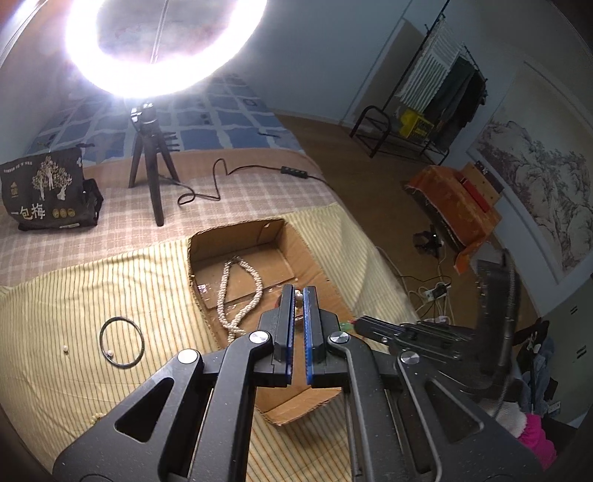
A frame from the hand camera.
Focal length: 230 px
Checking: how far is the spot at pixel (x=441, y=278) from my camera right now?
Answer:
44.0in
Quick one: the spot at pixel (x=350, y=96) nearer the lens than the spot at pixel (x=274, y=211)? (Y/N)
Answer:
N
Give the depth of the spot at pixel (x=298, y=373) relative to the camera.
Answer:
10.8in
